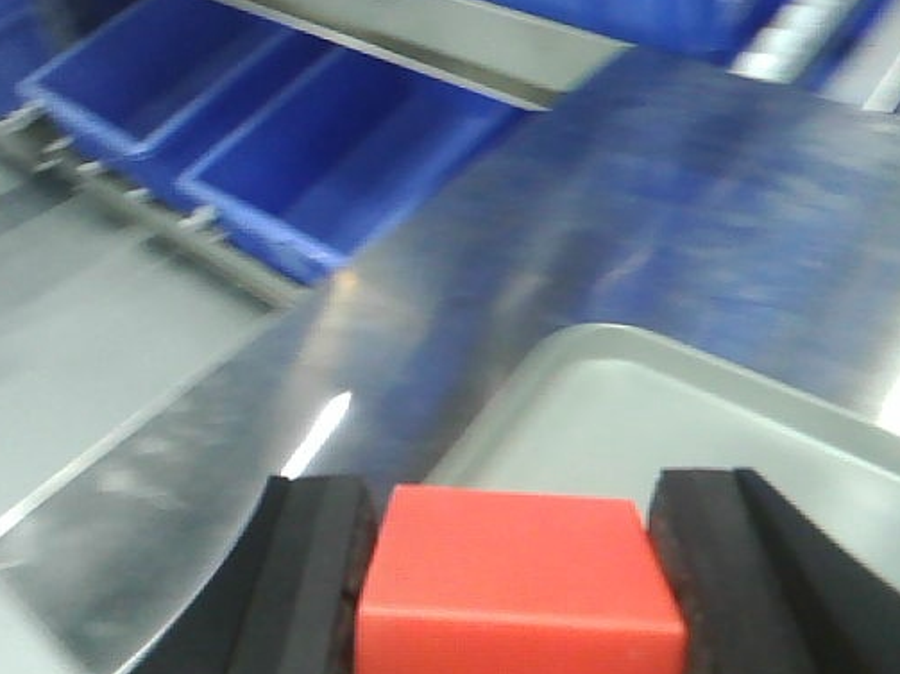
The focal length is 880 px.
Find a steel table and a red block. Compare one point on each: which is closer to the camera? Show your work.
Steel table: pixel (725, 199), depth ≈ 49.9 cm
Red block: pixel (514, 619), depth ≈ 9.0 cm
Compare the depths: 9.0 < 49.9
Closer: red block
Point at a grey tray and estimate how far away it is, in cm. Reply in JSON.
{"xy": [797, 451], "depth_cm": 36.8}
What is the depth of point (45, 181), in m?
1.80
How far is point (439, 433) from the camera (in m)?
0.40
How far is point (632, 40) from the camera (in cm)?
65.0
